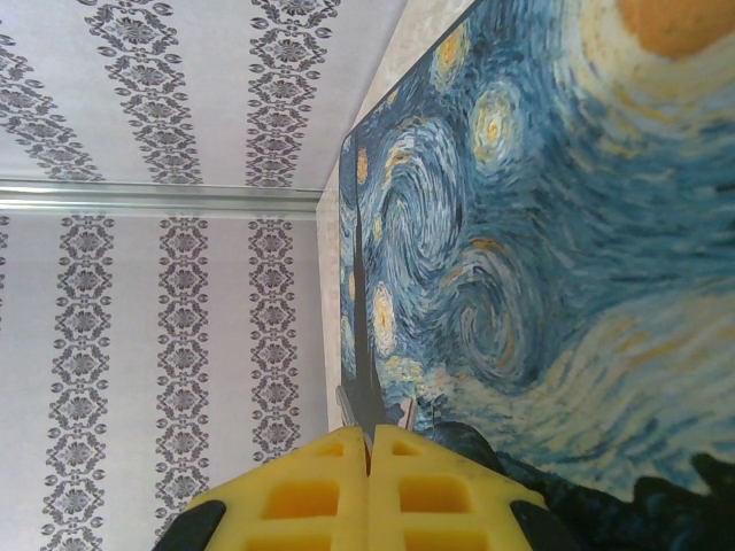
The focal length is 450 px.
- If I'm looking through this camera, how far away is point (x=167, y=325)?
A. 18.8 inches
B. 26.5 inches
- B
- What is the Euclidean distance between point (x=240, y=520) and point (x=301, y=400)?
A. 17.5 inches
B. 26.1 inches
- B
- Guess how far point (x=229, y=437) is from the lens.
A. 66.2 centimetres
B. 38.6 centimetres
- A
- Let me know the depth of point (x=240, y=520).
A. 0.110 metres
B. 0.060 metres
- B
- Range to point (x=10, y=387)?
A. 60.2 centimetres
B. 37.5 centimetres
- A
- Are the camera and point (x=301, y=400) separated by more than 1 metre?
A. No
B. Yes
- A
